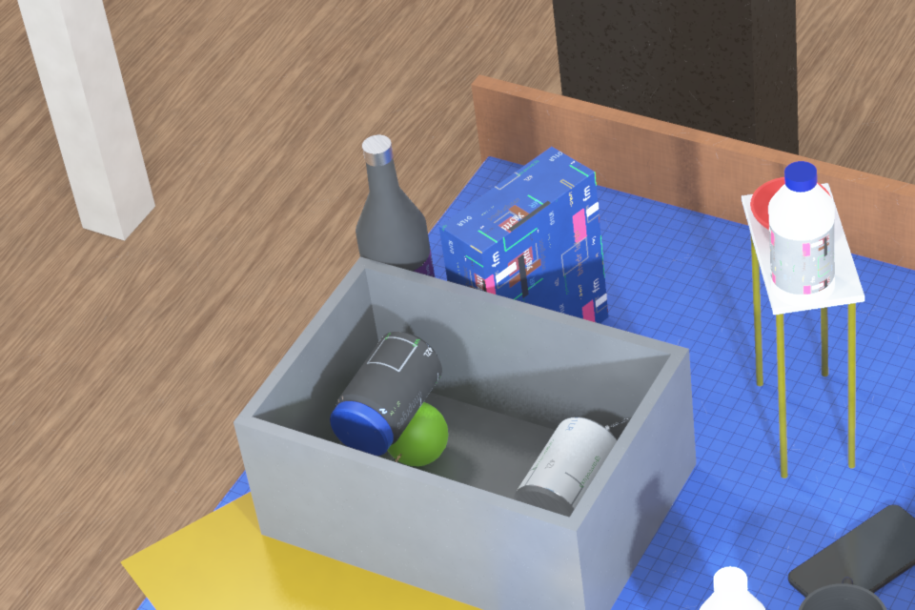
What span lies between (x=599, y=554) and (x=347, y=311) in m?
0.404

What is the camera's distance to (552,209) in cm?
258.3

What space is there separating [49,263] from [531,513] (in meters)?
2.056

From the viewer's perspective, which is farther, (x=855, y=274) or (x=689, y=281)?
(x=689, y=281)

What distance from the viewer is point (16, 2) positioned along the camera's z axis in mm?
4785

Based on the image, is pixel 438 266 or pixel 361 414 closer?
pixel 361 414

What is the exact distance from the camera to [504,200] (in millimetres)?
2587

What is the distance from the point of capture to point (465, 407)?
2.671 metres

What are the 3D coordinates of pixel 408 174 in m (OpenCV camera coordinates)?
(-0.085, -0.226, 4.281)

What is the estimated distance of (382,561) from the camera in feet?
8.195

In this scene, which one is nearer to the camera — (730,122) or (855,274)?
(855,274)

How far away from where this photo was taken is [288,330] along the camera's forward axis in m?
4.029

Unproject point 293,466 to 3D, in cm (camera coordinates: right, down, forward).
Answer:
(-16.4, 16.1, 246.0)

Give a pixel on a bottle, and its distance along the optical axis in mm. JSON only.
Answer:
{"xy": [802, 238], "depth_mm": 2304}

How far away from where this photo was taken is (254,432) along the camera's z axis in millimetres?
2452

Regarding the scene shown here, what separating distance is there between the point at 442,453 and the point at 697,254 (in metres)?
0.405

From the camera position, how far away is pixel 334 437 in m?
2.638

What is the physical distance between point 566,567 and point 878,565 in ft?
1.072

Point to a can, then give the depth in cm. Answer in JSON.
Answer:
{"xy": [566, 466], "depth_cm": 249.3}
